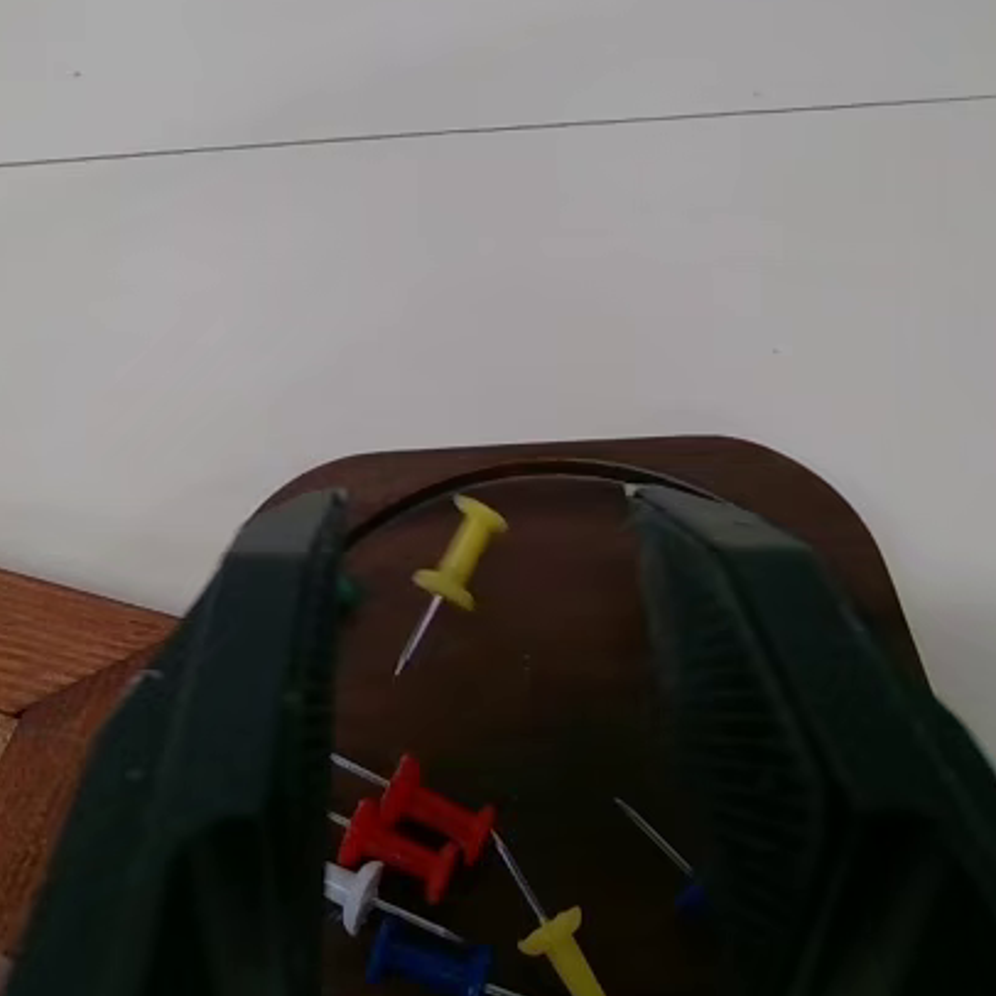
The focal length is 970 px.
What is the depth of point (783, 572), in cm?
7.4
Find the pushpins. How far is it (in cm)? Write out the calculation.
Position in the image: (432, 808)
Endpoints: (356, 764), (484, 842)
Apparent size = √((484 - 356)² + (842 - 764)²) = 150 px
Actual size ≈ 2.2 cm
Depth = focal length · actual size / apparent size = 970 · 2.2 / 150 = 14.2 cm
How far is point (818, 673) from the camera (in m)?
0.065
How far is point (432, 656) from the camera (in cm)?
15.5
